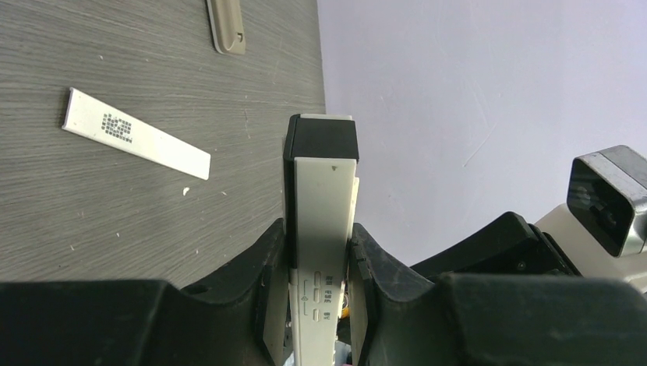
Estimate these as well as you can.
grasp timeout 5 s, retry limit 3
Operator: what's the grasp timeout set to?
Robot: The grasp timeout is 5 s.
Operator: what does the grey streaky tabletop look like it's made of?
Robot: wood or wood-look laminate
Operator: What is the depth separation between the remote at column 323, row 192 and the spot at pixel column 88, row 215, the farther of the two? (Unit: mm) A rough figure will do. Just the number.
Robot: 123
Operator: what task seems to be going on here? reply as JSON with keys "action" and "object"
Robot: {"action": "holding or moving with gripper", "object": "white remote with black end"}
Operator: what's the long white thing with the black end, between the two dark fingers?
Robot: looks like a remote control
